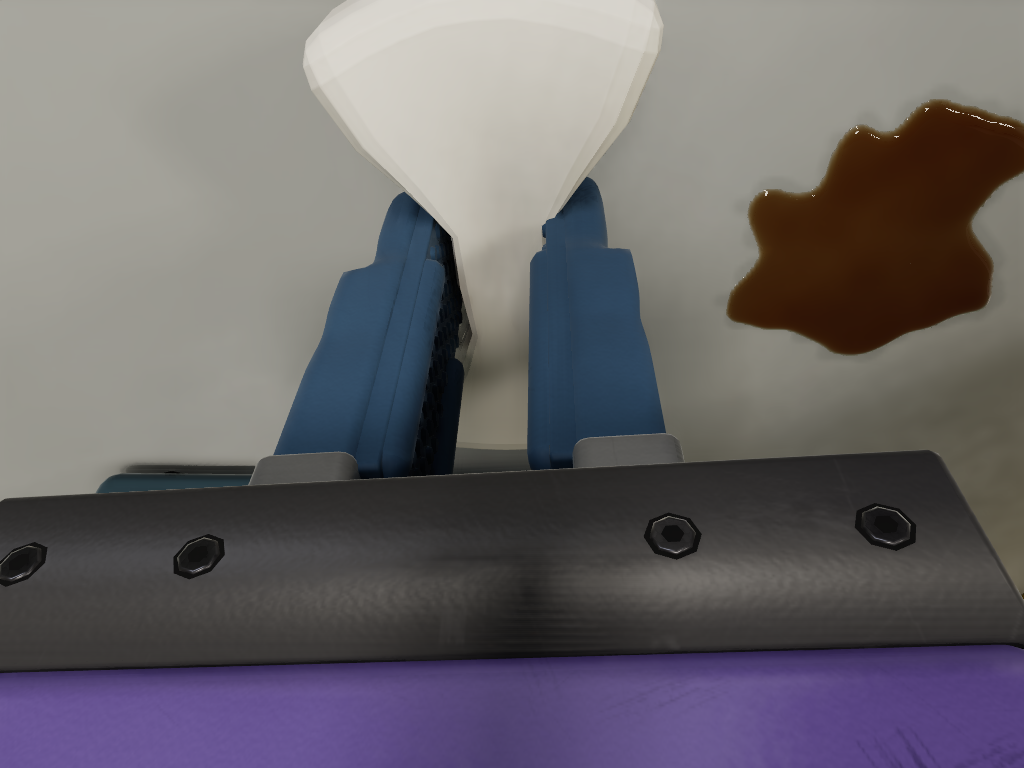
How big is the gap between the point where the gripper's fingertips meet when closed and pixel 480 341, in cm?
2.2

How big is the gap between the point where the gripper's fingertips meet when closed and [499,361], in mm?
25

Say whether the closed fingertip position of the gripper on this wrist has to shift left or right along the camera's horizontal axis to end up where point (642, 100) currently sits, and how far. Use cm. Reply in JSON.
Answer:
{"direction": "right", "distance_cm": 3.3}

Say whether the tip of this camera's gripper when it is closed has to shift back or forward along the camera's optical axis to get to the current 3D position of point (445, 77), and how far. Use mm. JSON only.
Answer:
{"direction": "back", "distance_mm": 37}

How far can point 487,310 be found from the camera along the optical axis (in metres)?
0.142

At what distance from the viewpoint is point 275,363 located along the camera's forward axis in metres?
0.228

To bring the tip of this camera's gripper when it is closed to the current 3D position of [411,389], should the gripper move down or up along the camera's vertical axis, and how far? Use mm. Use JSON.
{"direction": "down", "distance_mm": 31}

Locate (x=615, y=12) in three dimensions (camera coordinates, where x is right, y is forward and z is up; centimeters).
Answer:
(1.6, 10.7, 5.6)

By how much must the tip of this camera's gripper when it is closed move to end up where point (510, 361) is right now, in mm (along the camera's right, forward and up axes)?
(2, 2, -25)

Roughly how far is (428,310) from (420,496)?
0.049 metres

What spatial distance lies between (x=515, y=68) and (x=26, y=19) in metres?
0.127

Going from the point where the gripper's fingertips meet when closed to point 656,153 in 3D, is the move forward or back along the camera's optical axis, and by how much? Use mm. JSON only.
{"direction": "forward", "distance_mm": 28}

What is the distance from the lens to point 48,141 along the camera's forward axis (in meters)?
0.181

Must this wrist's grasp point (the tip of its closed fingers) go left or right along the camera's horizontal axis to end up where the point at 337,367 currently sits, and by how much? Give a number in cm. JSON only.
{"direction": "left", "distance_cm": 2.2}

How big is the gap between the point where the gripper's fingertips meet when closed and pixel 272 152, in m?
0.072

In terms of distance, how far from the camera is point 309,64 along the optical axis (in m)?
0.113

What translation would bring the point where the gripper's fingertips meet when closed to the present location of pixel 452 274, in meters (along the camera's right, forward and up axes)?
(-0.010, -0.002, -0.007)

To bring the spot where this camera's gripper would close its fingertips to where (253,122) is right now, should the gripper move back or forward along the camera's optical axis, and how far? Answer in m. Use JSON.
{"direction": "forward", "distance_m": 0.026}

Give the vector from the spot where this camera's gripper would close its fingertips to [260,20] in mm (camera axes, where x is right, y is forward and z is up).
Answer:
(-55, 10, 52)

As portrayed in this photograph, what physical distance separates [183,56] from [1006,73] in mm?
190
